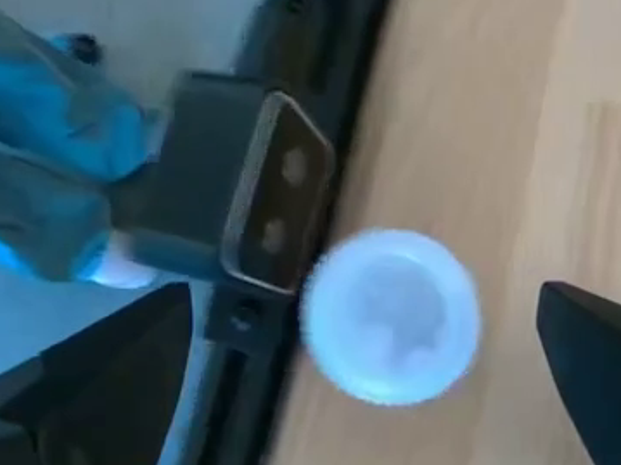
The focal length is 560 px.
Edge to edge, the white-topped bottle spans 3.4 centimetres.
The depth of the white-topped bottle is 10.2 centimetres.
